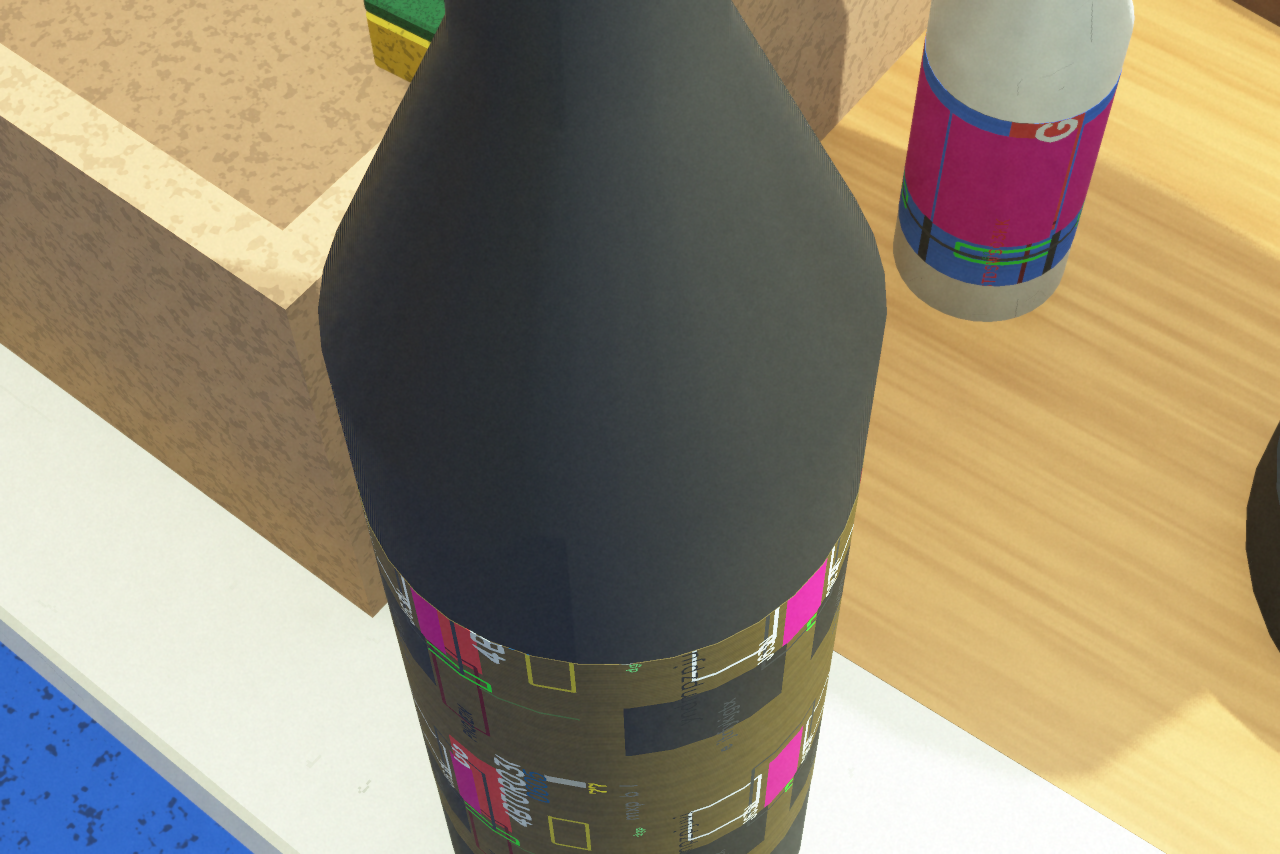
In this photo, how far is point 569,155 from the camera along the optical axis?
0.215 m

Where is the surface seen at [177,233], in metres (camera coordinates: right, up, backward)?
(-0.083, 0.035, -0.354)

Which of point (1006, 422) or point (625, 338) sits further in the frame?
point (1006, 422)

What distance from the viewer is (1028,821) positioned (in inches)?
16.51

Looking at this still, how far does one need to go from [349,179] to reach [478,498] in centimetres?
13.1

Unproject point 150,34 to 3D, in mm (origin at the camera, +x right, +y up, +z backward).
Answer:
(-133, 107, -537)

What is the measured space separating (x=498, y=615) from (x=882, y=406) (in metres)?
0.222

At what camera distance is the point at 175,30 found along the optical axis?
1.765 feet

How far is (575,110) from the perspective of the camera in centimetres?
21.0

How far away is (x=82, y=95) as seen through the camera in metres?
0.526

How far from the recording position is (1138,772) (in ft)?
1.393

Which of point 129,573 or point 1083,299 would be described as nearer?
point 129,573

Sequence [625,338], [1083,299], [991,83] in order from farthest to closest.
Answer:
[1083,299], [991,83], [625,338]

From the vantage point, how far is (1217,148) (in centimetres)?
51.6

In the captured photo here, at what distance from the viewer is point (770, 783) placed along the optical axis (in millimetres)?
340

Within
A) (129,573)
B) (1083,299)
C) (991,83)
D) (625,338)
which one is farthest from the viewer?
(1083,299)

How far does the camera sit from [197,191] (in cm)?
35.9

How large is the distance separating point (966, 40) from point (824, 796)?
0.534 ft

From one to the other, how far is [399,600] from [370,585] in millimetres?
144

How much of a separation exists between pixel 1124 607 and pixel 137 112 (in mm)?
282

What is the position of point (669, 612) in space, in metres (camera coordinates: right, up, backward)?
(0.004, -0.025, -0.264)

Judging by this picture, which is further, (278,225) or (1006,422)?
(278,225)

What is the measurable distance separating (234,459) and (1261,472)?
0.228 metres
